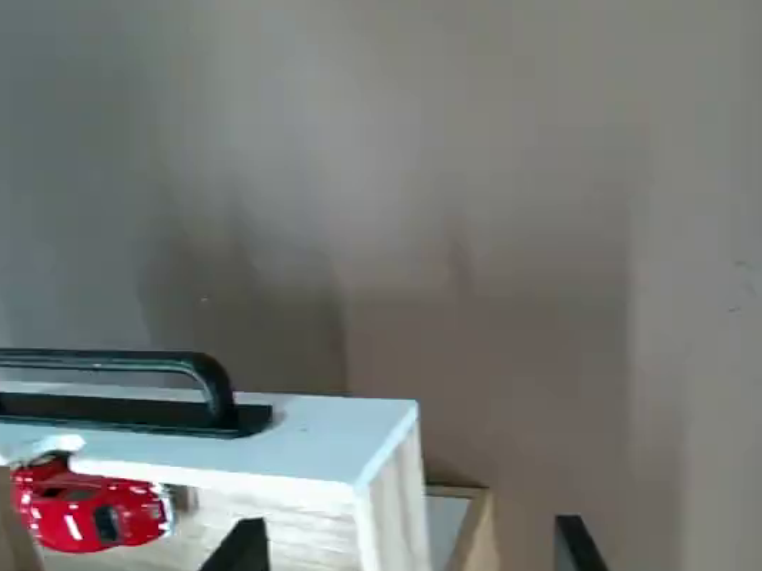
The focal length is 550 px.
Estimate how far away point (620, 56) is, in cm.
30.4
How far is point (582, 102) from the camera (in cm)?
31.6
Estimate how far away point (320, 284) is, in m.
0.40
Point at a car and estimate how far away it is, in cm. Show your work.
Position in the image: (89, 507)
Edges: (13, 486), (163, 536)
Apparent span = √((163 - 13)² + (536 - 486)²) = 158 px
Actual span ≈ 7.6 cm
Distance from the camera = focal length × actual span / apparent span = 550 × 7.6 / 158 = 26.5 cm
